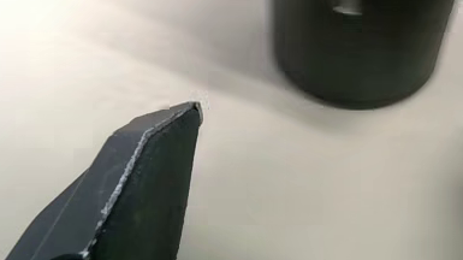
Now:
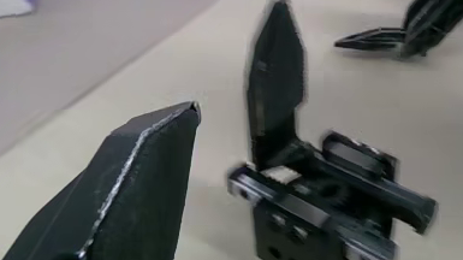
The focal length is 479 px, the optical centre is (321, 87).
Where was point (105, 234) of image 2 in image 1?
on the gripper
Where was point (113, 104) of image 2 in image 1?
out of view
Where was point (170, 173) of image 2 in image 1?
on the gripper
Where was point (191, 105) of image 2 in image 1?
on the gripper
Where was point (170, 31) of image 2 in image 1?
out of view
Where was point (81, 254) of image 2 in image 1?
on the gripper
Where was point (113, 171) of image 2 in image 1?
on the gripper
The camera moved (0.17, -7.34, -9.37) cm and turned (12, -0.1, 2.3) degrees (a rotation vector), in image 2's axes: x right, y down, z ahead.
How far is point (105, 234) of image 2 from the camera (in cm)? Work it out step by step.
Match in image 1: it moves with the camera, so can't triangulate
Depth by eye ≈ 6.2 cm
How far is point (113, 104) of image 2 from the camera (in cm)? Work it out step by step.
Match in image 1: out of view, so can't triangulate
Depth by eye ≈ 35.1 cm
